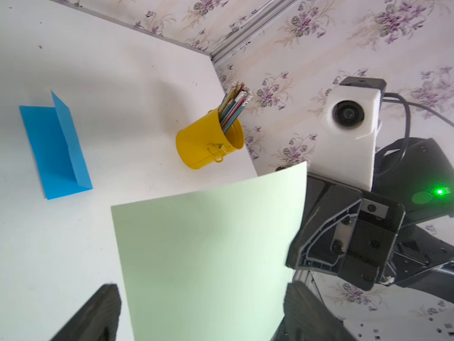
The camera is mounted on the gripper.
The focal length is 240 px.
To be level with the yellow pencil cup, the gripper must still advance 37.4 cm.
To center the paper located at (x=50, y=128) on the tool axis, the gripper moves 20.9 cm left and 2.6 cm down.
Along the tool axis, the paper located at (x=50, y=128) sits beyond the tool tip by 24.3 cm.
